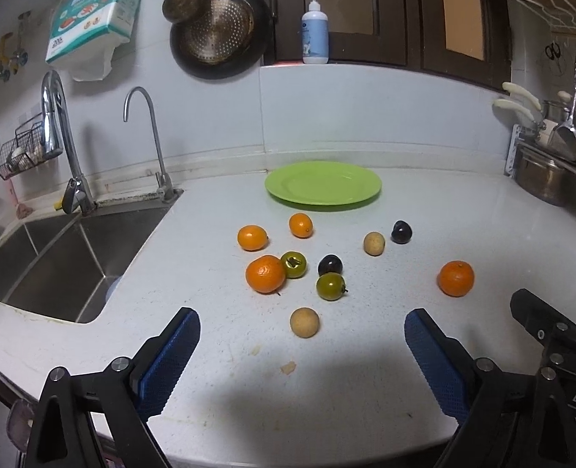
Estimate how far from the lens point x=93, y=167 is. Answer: 58.2 cm
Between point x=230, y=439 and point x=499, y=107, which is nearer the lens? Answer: point x=230, y=439
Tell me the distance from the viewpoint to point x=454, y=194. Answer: 45.3 cm
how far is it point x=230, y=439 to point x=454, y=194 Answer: 54.7 cm
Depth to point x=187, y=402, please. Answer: 16.3 cm
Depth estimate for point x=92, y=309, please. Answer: 50.8 cm
